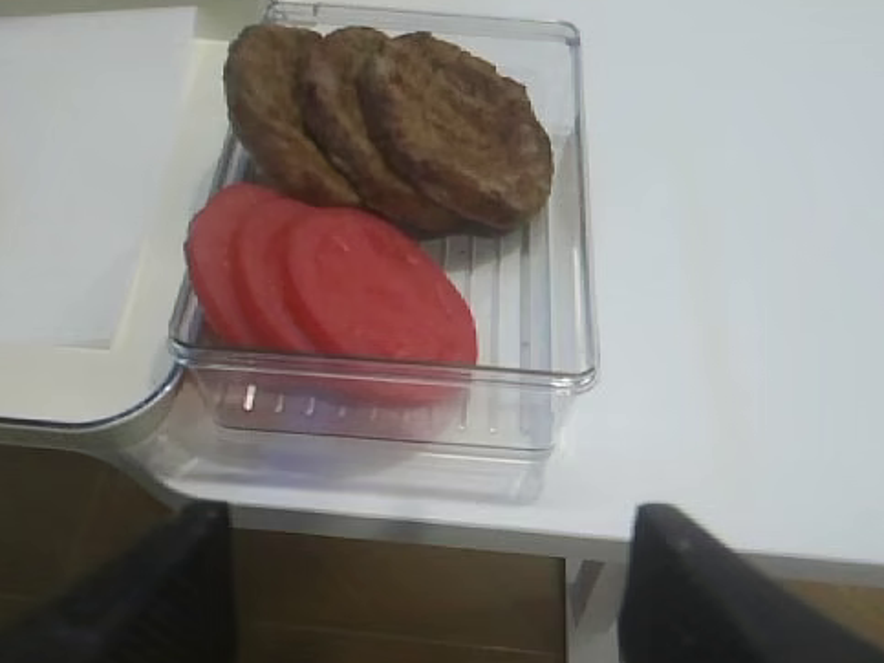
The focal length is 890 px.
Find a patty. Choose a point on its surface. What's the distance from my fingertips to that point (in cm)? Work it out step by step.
Where the fingertips would meet: pixel (433, 567), depth ≈ 12.2 cm
Patty: pixel (454, 123), depth ≈ 35.2 cm
Ahead = object depth − fingertip depth = 35.2 − 12.2 = 23.0 cm
Right of the fingertips ≈ 0.7 cm
Down from the fingertips ≈ -12.8 cm
Total distance = √(ahead² + right² + down²) = √(23.0² + 0.7² + (-12.8)²) = 26.3 cm
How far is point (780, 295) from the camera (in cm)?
36.2
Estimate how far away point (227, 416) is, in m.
0.30
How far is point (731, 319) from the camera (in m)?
0.35
